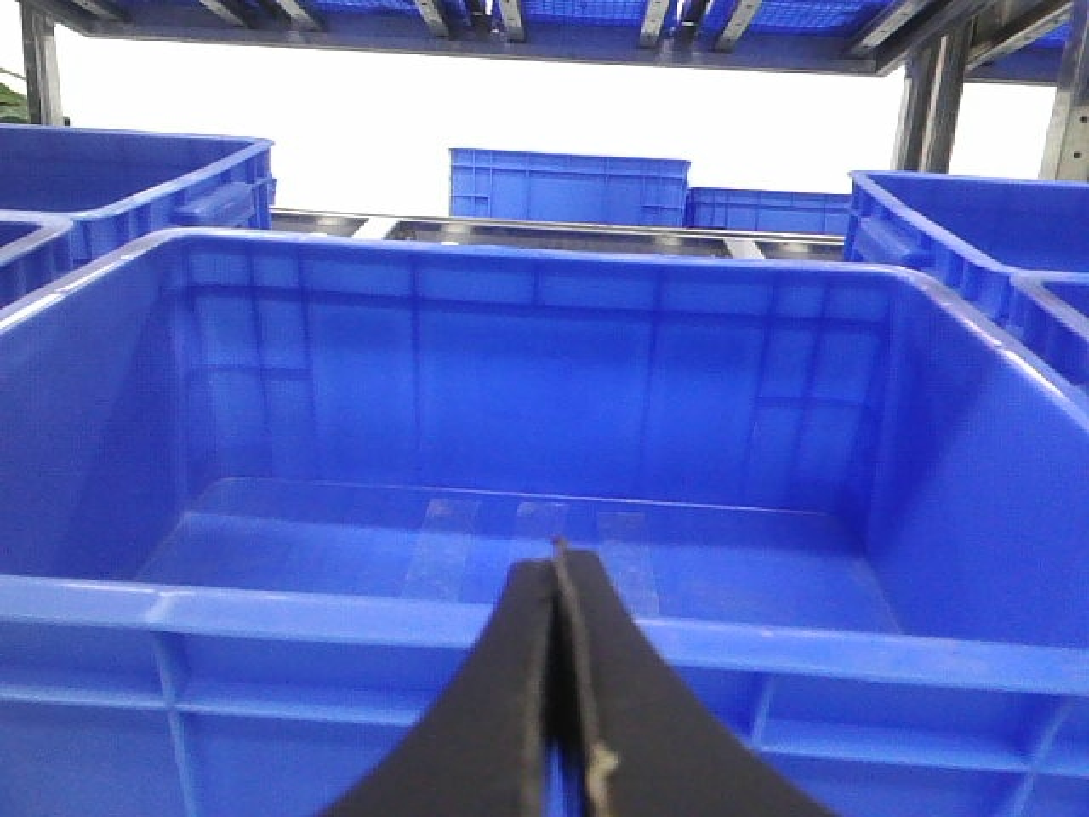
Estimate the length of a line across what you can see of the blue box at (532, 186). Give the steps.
Actual size ≈ 41.2 cm
Opposite edges: (451, 182), (684, 194)
Size in pixels = √((684 - 451)² + (194 - 182)²) = 233 px
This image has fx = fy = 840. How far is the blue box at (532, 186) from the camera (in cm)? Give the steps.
Depth = focal length × actual size / size in pixels = 840 × 41.2 / 233 = 148.5 cm
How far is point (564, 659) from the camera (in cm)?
9.1
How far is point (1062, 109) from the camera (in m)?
1.06
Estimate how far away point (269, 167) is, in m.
0.77
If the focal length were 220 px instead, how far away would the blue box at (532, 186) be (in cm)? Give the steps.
Depth = focal length × actual size / size in pixels = 220 × 41.2 / 233 = 38.9 cm
